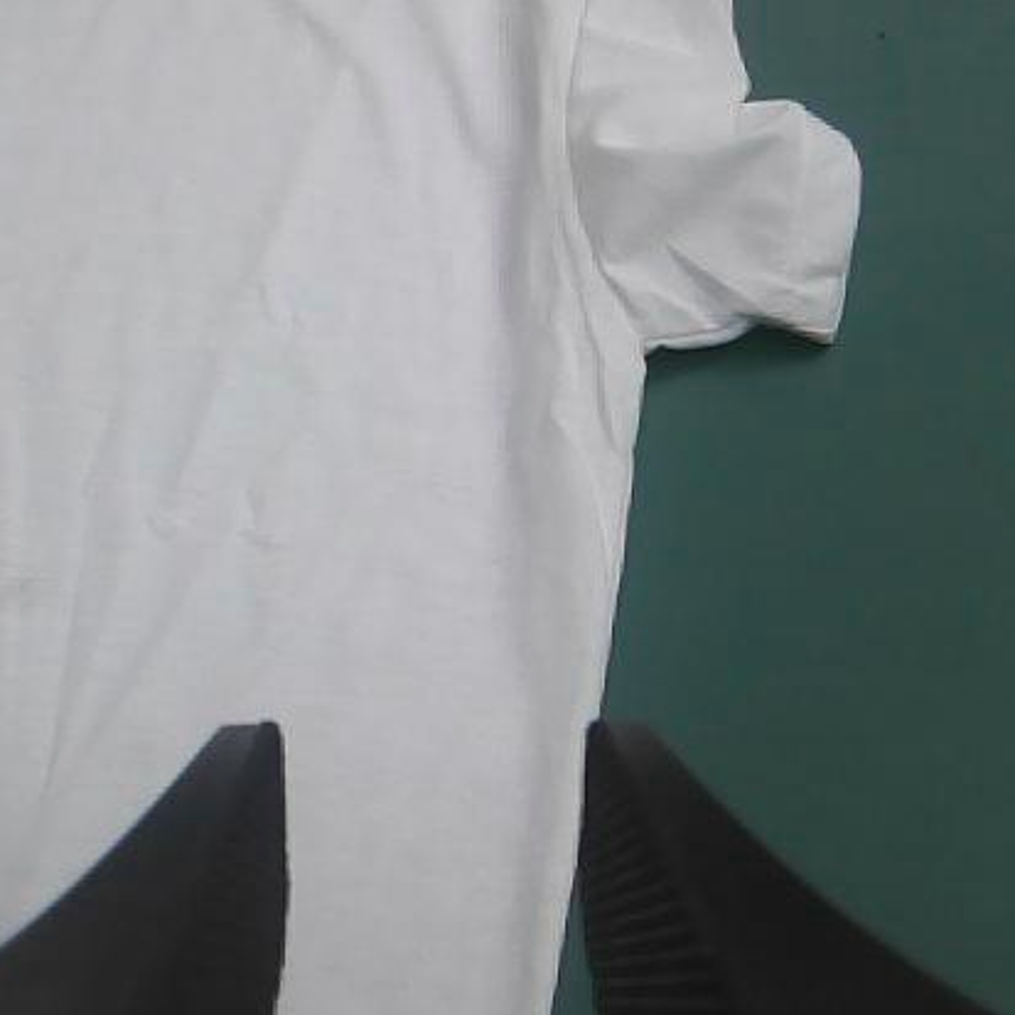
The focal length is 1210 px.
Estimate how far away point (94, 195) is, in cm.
41.8
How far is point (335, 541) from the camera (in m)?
0.349
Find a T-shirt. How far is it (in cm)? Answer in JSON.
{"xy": [136, 340], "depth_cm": 38.7}
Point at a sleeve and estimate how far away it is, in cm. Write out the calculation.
Location: (716, 197)
Endpoints: (571, 158), (848, 143)
Apparent size = sqrt((848 - 571)^2 + (158 - 143)^2) = 277 px
Actual size ≈ 9.0 cm
Distance from the camera = focal length * actual size / apparent size = 1210 * 9.0 / 277 = 39.3 cm
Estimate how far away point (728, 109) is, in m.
0.412
